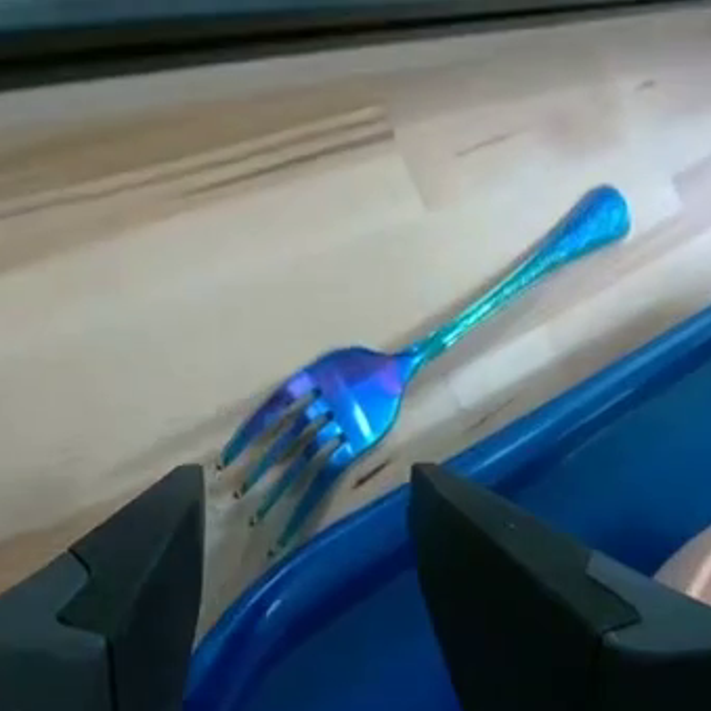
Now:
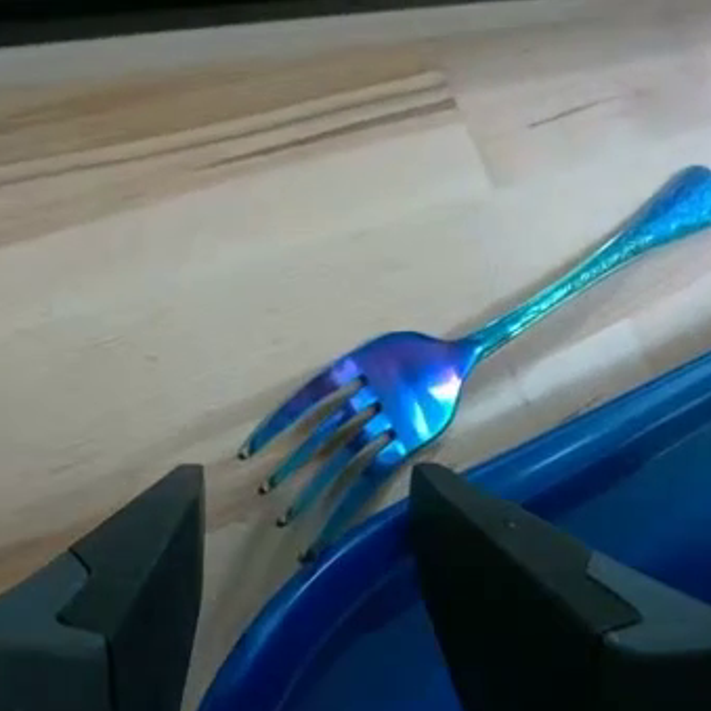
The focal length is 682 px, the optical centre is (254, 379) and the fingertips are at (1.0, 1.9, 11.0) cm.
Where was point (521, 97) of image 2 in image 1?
[450, 128]
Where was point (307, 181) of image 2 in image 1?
[265, 209]
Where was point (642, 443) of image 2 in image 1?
[564, 442]
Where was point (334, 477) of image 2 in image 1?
[294, 480]
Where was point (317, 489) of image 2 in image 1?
[280, 491]
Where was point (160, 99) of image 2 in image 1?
[133, 137]
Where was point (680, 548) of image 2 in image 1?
[596, 534]
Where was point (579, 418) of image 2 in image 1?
[517, 421]
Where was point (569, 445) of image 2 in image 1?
[507, 446]
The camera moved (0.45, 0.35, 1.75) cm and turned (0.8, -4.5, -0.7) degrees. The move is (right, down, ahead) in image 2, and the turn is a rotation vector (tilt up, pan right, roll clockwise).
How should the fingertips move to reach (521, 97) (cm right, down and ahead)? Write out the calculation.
Match in image 1: (450, 128)
Lens distortion: small
With the camera's turn undone = (450, 128) rotated by (-0.8, 4.5, 0.7) degrees = (511, 135)
Disparity in y = 135 - 97 = 38 px
Pixels from centre = 135 - 379 = -244 px
Depth = (focal length * move down - pixels from centre * move ahead) / disparity = (682 * 0.35 - (-244) * 1.75) / 38 = (238.7 - (-427)) / 38 = 665.7 / 38 = 17.5 cm
Right of the camera = (x - centre x) * depth / focal length = (521 - 254) * 17.5 / 682 = 6.9 cm
Down from the camera = (y - centre y) * depth / focal length = (97 - 379) * 17.5 / 682 = -7.2 cm
Offset = (right, down, depth) - fingertips = (6.9, -7.2, 17.5) - (1.0, 1.9, 11.0) = (5.9, -9.1, 6.5) cm
Would the fingertips close on that exact spot? no
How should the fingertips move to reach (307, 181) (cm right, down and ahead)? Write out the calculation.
Match in image 1: (265, 209)
Lens distortion: small
With the camera's turn undone = (265, 209) rotated by (-0.8, 4.5, 0.7) degrees = (321, 219)
Disparity in y = 219 - 181 = 38 px
Pixels from centre = 219 - 379 = -160 px
Depth = (focal length * move down - pixels from centre * move ahead) / disparity = (682 * 0.35 - (-160) * 1.75) / 38 = (238.7 - (-280)) / 38 = 518.7 / 38 = 13.7 cm
Right of the camera = (x - centre x) * depth / focal length = (307 - 254) * 13.7 / 682 = 1.1 cm
Down from the camera = (y - centre y) * depth / focal length = (181 - 379) * 13.7 / 682 = -4.0 cm
Offset = (right, down, depth) - fingertips = (1.1, -4.0, 13.7) - (1.0, 1.9, 11.0) = (0.1, -5.9, 2.7) cm
Would the fingertips close on that exact spot? no
